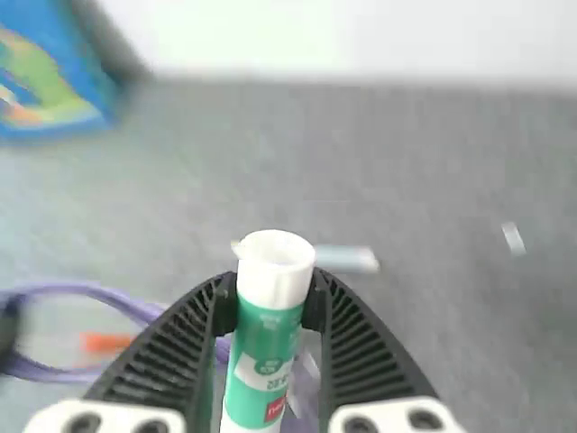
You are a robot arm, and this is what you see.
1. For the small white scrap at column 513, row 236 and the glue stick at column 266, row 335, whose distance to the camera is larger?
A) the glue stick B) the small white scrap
B)
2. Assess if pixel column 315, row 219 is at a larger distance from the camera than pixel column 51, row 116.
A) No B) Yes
A)
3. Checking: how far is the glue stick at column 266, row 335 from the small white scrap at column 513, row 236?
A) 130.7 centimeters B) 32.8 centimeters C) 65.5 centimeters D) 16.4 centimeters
B)
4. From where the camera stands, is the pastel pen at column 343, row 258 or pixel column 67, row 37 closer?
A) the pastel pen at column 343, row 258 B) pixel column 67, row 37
A)
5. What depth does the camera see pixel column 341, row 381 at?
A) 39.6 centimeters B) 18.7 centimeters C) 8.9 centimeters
C)
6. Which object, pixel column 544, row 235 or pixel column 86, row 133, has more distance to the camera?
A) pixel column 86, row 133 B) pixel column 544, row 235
A)
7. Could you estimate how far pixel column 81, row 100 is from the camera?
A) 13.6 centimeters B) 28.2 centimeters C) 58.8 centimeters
C)
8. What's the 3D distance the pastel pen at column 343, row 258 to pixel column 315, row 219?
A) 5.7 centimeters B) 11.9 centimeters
A)
